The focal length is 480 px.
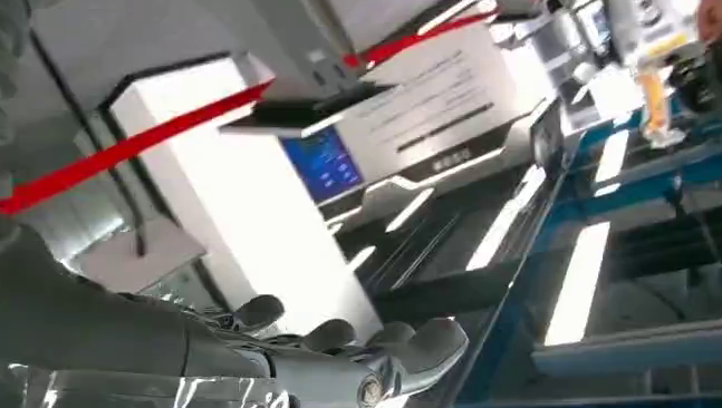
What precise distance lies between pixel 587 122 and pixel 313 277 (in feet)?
12.323

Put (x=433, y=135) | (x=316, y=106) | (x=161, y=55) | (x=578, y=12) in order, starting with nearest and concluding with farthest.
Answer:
(x=316, y=106), (x=578, y=12), (x=161, y=55), (x=433, y=135)

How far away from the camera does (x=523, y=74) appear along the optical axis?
566.2cm

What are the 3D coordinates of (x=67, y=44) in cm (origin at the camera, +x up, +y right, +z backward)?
(74.1, -135.8, -215.8)

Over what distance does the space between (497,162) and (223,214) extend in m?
3.617

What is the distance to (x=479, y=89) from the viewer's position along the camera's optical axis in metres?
5.781

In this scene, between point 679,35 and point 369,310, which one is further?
point 369,310

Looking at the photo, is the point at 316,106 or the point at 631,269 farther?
the point at 631,269

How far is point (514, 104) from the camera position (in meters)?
5.726

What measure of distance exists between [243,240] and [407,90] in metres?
3.582

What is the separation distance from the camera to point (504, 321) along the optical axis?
276.6cm

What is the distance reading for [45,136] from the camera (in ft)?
9.258

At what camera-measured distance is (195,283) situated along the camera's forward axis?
352.0 cm

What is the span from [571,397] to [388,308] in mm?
1789

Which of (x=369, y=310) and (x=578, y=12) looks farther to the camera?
(x=369, y=310)

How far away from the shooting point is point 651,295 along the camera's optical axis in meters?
2.735

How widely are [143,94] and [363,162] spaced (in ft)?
12.884

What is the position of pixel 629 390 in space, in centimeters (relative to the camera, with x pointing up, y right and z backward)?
(-84.2, 120.6, -218.6)

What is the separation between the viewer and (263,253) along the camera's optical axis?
323.8 centimetres

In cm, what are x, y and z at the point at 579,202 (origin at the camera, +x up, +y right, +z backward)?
(1.2, 174.0, -390.2)

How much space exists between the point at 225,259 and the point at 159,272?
1.908 metres

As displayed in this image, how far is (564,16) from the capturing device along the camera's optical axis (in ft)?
6.132

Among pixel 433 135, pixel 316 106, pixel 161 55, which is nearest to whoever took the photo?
pixel 316 106
